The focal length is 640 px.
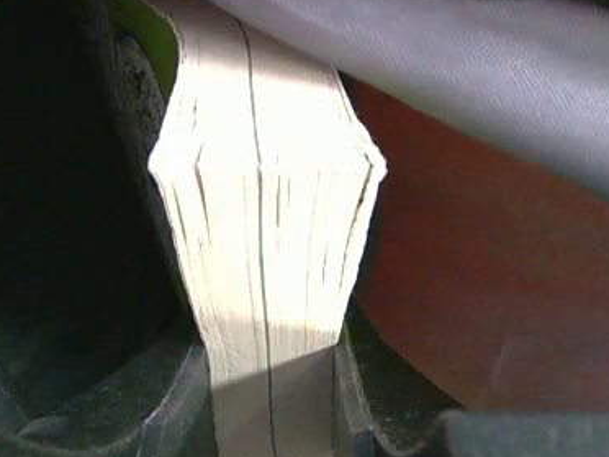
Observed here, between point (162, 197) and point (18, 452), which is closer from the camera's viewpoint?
point (18, 452)

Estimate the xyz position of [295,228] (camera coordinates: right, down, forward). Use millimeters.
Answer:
(-1, 0, 93)

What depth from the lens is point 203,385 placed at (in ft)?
0.333

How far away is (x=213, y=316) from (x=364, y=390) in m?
0.029

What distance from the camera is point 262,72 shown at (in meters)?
0.103

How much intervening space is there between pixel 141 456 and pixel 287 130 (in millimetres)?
48

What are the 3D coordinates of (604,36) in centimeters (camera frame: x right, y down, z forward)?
(4.3, -2.7, 9.0)

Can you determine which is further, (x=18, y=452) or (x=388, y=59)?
(x=388, y=59)

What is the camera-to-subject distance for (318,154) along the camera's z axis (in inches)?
3.50

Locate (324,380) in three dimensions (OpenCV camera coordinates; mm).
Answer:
(4, 27, 116)

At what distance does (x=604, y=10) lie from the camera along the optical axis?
3.53 inches

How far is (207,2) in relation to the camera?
0.381 ft

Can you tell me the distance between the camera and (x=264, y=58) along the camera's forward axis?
10.5 centimetres

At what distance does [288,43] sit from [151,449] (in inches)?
2.58

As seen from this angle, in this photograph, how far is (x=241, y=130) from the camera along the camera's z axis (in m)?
0.092

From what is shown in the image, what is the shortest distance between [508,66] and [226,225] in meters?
0.048

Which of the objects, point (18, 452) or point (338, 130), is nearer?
point (18, 452)

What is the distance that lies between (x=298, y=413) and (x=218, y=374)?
0.065 ft

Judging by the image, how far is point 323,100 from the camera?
9.8cm

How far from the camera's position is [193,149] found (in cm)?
8.9
